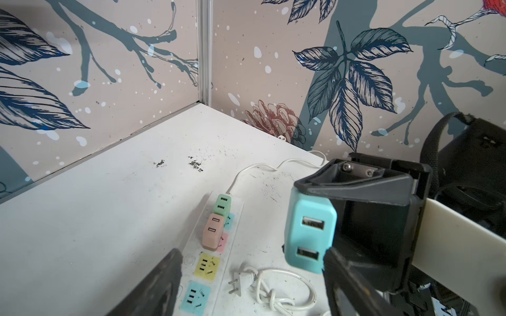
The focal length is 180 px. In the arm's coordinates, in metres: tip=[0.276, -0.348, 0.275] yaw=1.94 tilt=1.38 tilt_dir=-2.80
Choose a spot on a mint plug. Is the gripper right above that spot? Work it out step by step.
Mint plug: at (222, 203)
Spot straight below the gripper: below the picture
Offset right in the picture ≈ -0.026 m
Offset up in the picture ≈ 0.168 m
Picture right, in the arm's axes = (cos(yaw), sin(yaw)) = (cos(1.94), sin(1.94)) = (-0.361, 0.933)
Picture up, in the arm's axes = (-sin(yaw), cos(yaw)) = (-0.933, -0.361)
Move = offset right × picture right + offset up × picture up = -0.026 × (-0.361, 0.933) + 0.168 × (-0.933, -0.361) = (-0.147, -0.085) m
Goal = tip + move = (0.276, -0.348) + (-0.147, -0.085) = (0.129, -0.433) m
Length of the move = √((-0.147)² + (-0.085)²) = 0.170 m
Lined up (within 0.02 m)? 0.170 ≥ 0.02, so no
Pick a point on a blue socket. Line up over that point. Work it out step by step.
Blue socket: at (194, 297)
Spot straight below the gripper: below the picture
Offset right in the picture ≈ -0.050 m
Offset up in the picture ≈ 0.045 m
Picture right, in the arm's axes = (cos(yaw), sin(yaw)) = (cos(1.94), sin(1.94)) = (-0.361, 0.933)
Picture up, in the arm's axes = (-sin(yaw), cos(yaw)) = (-0.933, -0.361)
Move = offset right × picture right + offset up × picture up = -0.050 × (-0.361, 0.933) + 0.045 × (-0.933, -0.361) = (-0.024, -0.063) m
Goal = tip + move = (0.276, -0.348) + (-0.024, -0.063) = (0.252, -0.411) m
Length of the move = √((-0.024)² + (-0.063)²) = 0.067 m
Lined up before the move (within 0.02 m)? 0.067 ≥ 0.02, so no
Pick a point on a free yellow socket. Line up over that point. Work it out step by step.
Free yellow socket: at (206, 264)
Spot straight below the gripper: below the picture
Offset right in the picture ≈ -0.040 m
Offset up in the picture ≈ 0.087 m
Picture right, in the arm's axes = (cos(yaw), sin(yaw)) = (cos(1.94), sin(1.94)) = (-0.361, 0.933)
Picture up, in the arm's axes = (-sin(yaw), cos(yaw)) = (-0.933, -0.361)
Move = offset right × picture right + offset up × picture up = -0.040 × (-0.361, 0.933) + 0.087 × (-0.933, -0.361) = (-0.067, -0.069) m
Goal = tip + move = (0.276, -0.348) + (-0.067, -0.069) = (0.209, -0.417) m
Length of the move = √((-0.067)² + (-0.069)²) = 0.096 m
Lined up before the move (within 0.02 m)? 0.096 ≥ 0.02, so no
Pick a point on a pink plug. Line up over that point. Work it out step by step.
Pink plug: at (212, 232)
Spot straight below the gripper: below the picture
Offset right in the picture ≈ -0.035 m
Offset up in the picture ≈ 0.113 m
Picture right, in the arm's axes = (cos(yaw), sin(yaw)) = (cos(1.94), sin(1.94)) = (-0.361, 0.933)
Picture up, in the arm's axes = (-sin(yaw), cos(yaw)) = (-0.933, -0.361)
Move = offset right × picture right + offset up × picture up = -0.035 × (-0.361, 0.933) + 0.113 × (-0.933, -0.361) = (-0.093, -0.073) m
Goal = tip + move = (0.276, -0.348) + (-0.093, -0.073) = (0.183, -0.421) m
Length of the move = √((-0.093)² + (-0.073)²) = 0.118 m
Lined up before the move (within 0.02 m)? 0.118 ≥ 0.02, so no
